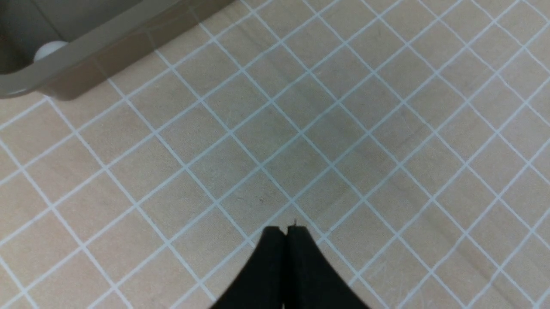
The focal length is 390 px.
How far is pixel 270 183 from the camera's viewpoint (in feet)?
1.064

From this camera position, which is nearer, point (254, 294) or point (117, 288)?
point (254, 294)

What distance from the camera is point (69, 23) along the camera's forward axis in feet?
1.123

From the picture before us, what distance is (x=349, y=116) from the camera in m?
0.352

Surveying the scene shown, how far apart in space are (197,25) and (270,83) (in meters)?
0.088

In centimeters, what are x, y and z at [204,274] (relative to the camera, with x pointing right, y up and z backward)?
(-5.5, -8.8, -29.7)

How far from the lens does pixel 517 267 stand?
13.00 inches

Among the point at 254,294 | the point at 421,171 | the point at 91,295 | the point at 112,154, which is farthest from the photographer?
the point at 421,171

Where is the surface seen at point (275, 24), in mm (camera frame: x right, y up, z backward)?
(-1, 130, -372)

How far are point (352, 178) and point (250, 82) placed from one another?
12.5cm

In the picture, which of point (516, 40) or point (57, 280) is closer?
point (57, 280)

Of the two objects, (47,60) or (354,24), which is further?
(354,24)

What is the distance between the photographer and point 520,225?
13.47 inches

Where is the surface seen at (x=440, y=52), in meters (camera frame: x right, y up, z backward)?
(0.162, 0.106, -0.385)

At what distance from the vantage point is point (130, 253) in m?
0.295

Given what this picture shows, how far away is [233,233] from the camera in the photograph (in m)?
0.308

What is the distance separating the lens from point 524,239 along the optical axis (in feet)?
1.110

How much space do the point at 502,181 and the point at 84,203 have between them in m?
0.356

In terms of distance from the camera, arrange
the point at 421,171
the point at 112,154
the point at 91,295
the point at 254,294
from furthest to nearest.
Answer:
the point at 421,171, the point at 112,154, the point at 91,295, the point at 254,294

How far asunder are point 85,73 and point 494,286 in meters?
0.366

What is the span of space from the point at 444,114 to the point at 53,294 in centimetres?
35.7

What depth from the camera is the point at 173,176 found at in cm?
31.6

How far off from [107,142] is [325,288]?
0.282m
